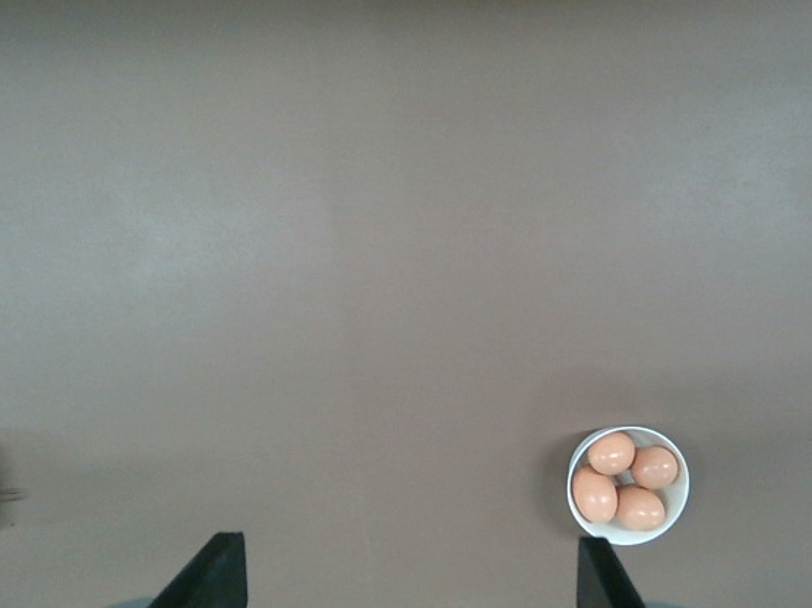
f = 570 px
- The brown egg at (612, 453): left or right of the hand?
- right
- Sideways distance, fingertips to the bowl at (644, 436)?
- right 20.4cm
- Measured only along the gripper's pointing direction, how far away from the fingertips is the brown egg at (612, 453)?
- 36.3cm
